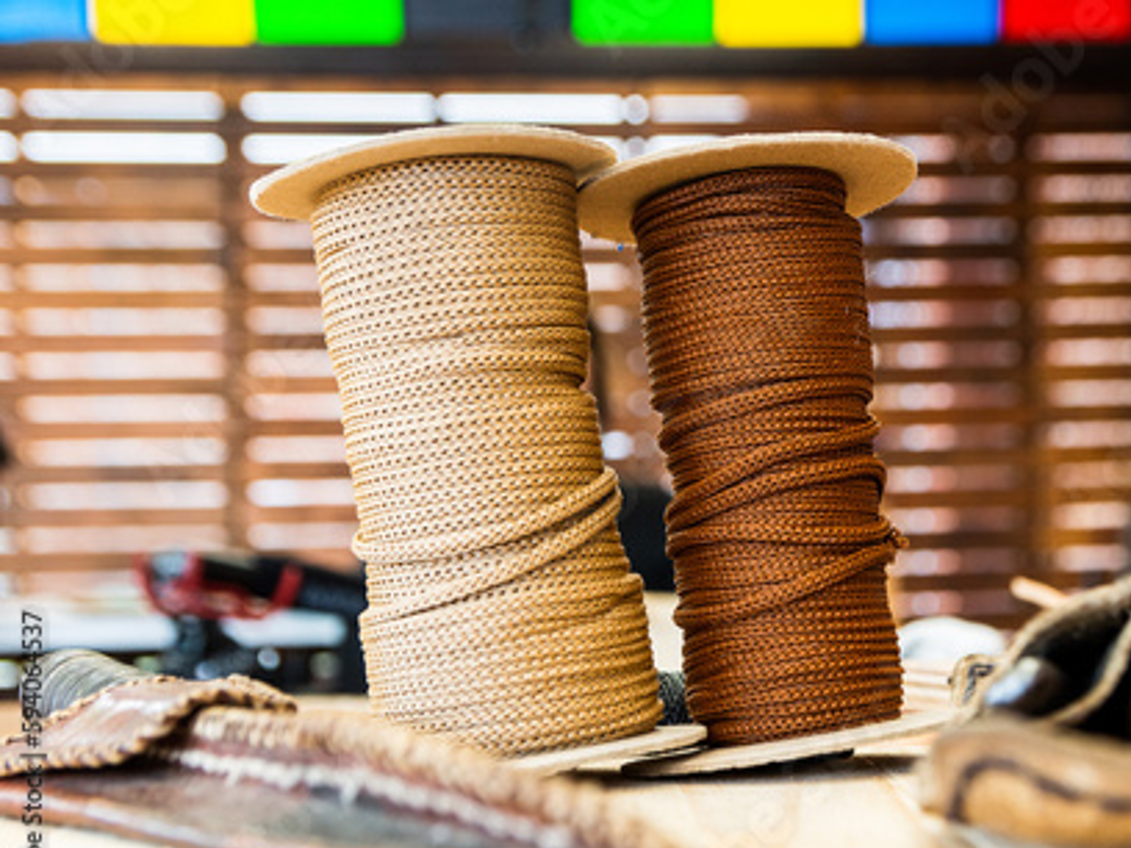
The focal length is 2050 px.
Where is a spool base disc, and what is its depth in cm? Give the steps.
Pixel: (785, 749)
Edges: (625, 774), (946, 721)
Size in pixels = sqrt((946 - 625)**2 + (774 - 721)**2) = 325 px
Real size ~ 9.8 cm
Distance from the camera = focal length * real size / size in pixels = 2050 * 9.8 / 325 = 61.8 cm
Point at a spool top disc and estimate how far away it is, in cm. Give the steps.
Pixel: (422, 145)
Edges: (250, 189), (605, 145)
Size in pixels = sqrt((605 - 250)**2 + (189 - 145)**2) = 358 px
Real size ~ 10.8 cm
Distance from the camera = focal length * real size / size in pixels = 2050 * 10.8 / 358 = 61.8 cm
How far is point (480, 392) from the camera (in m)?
0.611
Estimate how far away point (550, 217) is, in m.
0.636
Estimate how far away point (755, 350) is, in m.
0.645
